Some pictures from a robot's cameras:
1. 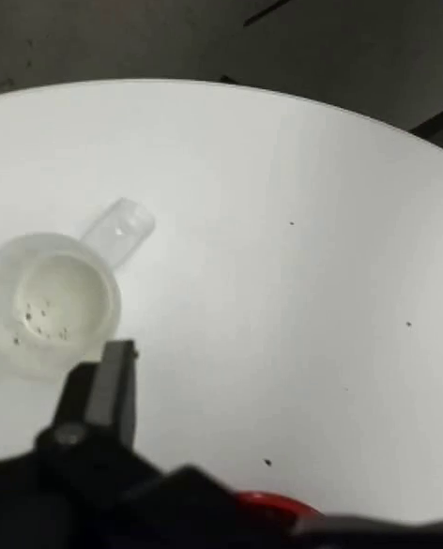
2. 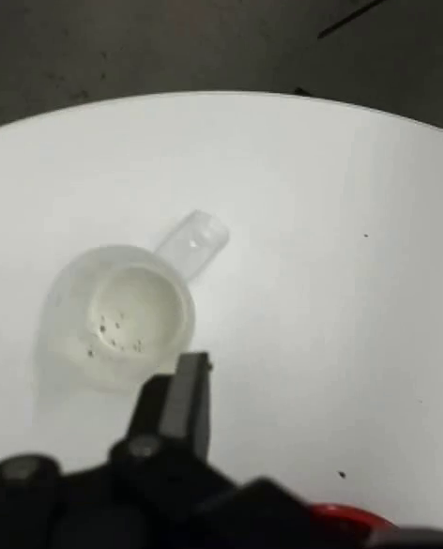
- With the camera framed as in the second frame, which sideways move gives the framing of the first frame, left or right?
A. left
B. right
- B
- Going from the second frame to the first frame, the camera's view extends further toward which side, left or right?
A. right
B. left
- A
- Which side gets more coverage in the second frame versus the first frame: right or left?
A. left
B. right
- A
